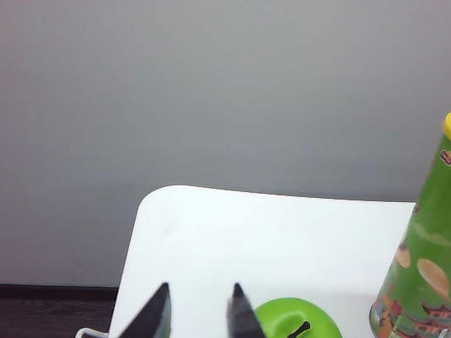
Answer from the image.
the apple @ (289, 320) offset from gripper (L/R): right: 4.5 cm
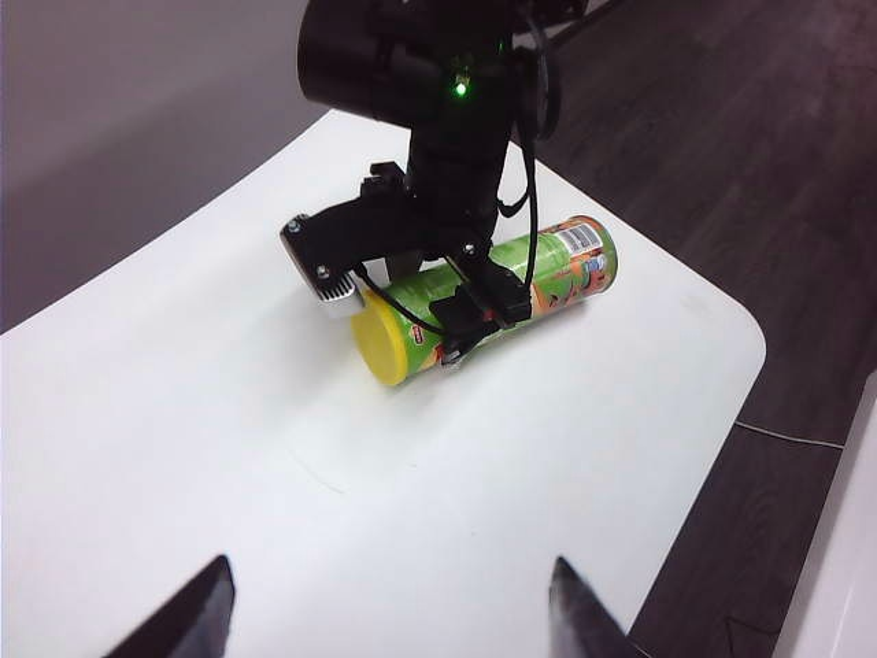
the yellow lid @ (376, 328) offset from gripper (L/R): left: 4.3 cm
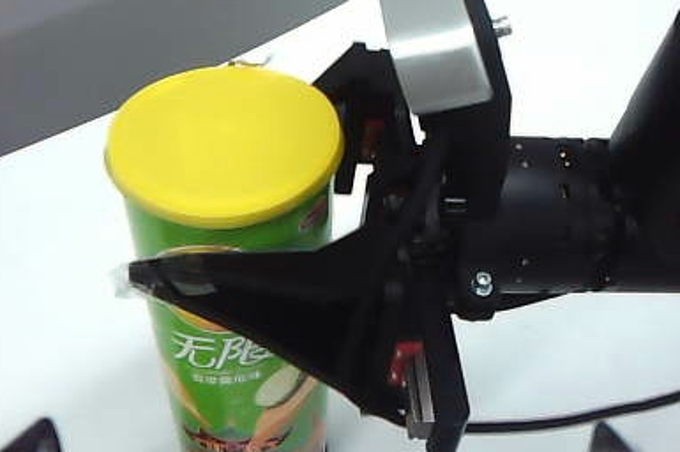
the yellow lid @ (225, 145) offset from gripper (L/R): left: 4.4 cm
